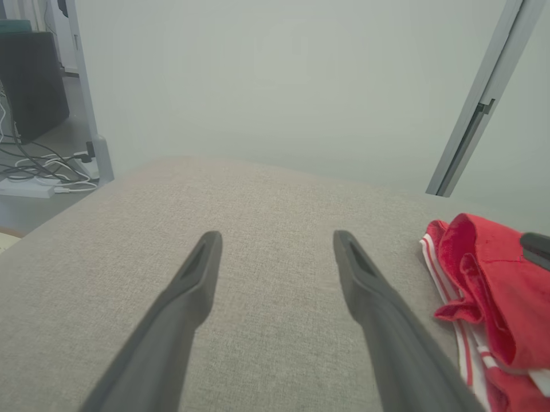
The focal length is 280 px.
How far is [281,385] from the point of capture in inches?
6.74

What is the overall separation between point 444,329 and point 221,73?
2.224ft

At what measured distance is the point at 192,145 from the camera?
782 millimetres

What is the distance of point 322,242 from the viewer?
29.3cm

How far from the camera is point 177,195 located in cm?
35.9

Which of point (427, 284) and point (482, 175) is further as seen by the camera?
point (482, 175)

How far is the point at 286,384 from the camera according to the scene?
172 millimetres

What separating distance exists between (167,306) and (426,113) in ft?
2.414

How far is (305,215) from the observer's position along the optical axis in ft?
1.113

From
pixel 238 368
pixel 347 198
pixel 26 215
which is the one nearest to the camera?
pixel 238 368

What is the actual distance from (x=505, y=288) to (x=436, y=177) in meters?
0.595

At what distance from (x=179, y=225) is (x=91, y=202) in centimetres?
12.0

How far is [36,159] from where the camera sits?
4.054ft

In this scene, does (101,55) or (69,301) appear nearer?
(69,301)

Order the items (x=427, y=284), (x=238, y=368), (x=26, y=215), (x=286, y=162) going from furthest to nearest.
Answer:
(x=26, y=215), (x=286, y=162), (x=427, y=284), (x=238, y=368)

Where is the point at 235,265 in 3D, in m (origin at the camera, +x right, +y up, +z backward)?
(-0.035, -0.054, -0.252)

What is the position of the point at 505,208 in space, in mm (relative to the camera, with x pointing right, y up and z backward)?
(611, -6, -709)

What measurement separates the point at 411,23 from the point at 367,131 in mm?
233

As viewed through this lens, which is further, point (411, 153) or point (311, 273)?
point (411, 153)

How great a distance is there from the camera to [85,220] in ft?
0.979

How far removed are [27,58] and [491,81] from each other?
67.57 inches

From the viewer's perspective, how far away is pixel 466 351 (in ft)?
0.633

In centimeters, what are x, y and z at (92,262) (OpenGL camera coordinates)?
(-16.0, -5.0, -24.7)
